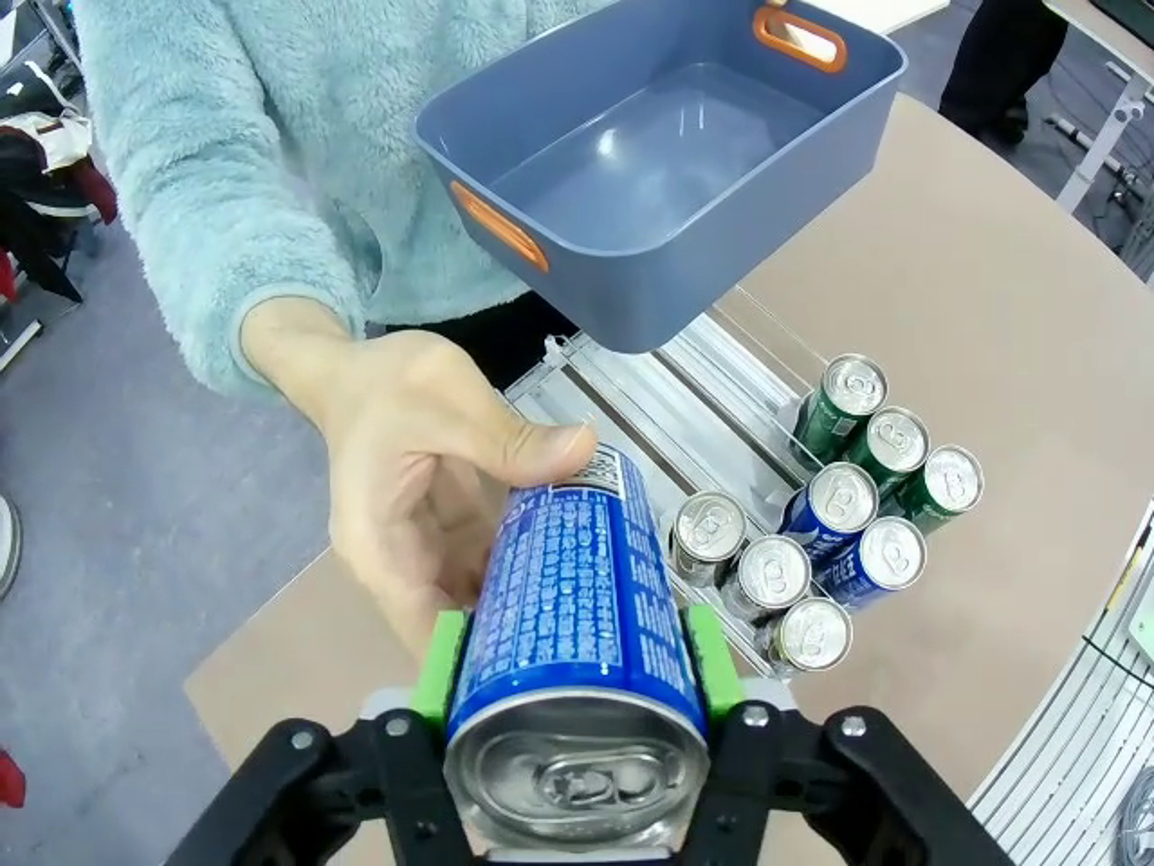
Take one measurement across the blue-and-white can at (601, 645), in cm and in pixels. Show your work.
Real span ≈ 4.3 cm
Edge pixels: (464, 653), (686, 641)
Span in pixels = √((686 − 464)² + (653 − 641)²) = 222 px
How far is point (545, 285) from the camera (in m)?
0.350
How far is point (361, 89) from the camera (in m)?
0.392
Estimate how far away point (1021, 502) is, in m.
0.550
